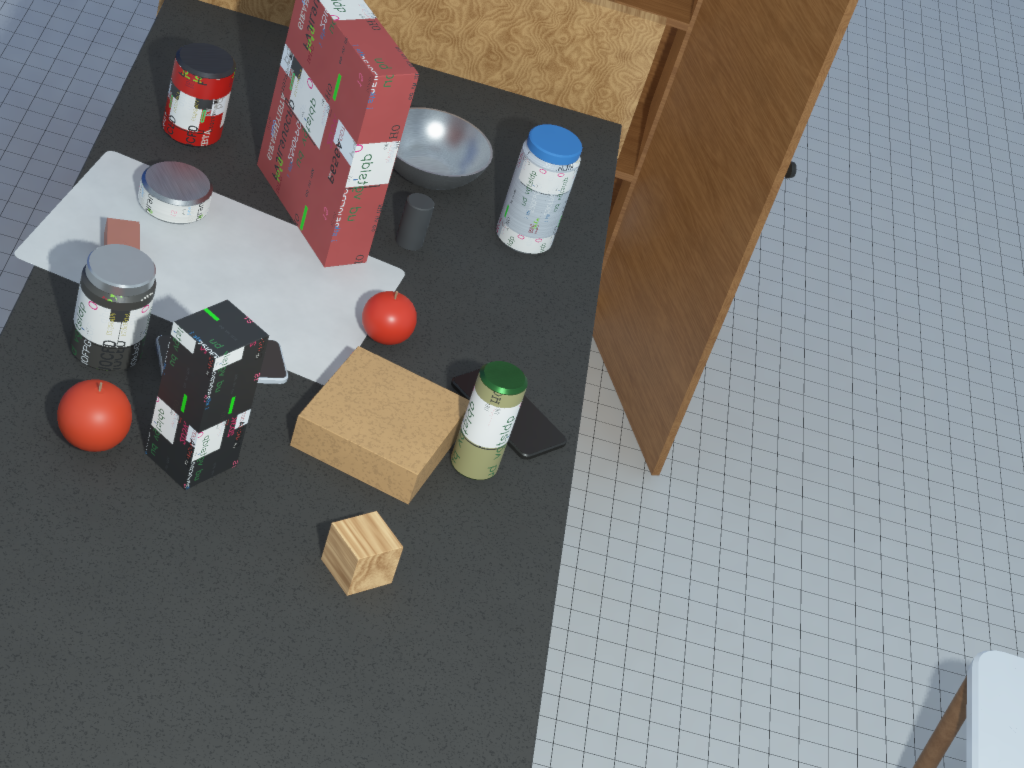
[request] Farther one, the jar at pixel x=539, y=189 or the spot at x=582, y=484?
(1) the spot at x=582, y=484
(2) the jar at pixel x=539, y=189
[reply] 1
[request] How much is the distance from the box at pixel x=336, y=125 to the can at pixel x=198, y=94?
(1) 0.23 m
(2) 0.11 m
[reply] 1
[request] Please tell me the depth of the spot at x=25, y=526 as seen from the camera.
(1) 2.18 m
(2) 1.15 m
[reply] 1
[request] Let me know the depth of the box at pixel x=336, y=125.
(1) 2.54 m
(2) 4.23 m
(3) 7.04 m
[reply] 1
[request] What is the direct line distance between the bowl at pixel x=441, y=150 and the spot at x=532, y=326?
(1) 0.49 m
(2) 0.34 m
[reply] 2
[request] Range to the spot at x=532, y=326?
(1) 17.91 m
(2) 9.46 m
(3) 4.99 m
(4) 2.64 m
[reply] 4
